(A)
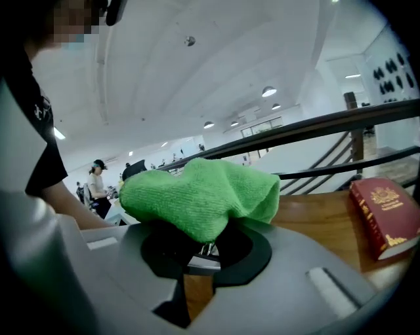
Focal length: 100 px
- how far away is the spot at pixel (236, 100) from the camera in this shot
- Somewhere near 4.31 meters.
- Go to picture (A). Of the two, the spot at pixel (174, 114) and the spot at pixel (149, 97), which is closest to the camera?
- The spot at pixel (149, 97) is nearer.
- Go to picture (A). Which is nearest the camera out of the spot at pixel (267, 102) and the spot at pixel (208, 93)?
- The spot at pixel (208, 93) is closest.
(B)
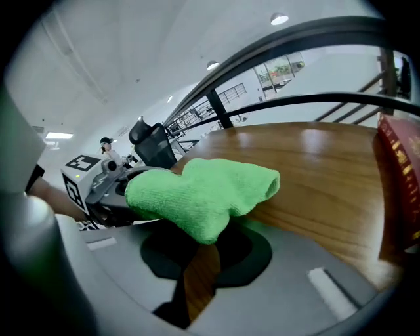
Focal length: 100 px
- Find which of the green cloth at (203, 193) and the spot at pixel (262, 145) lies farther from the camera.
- the spot at pixel (262, 145)
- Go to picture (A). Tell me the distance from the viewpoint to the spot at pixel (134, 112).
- Around 2.82 meters.
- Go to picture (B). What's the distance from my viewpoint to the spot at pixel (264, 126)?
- 0.33 meters from the camera.
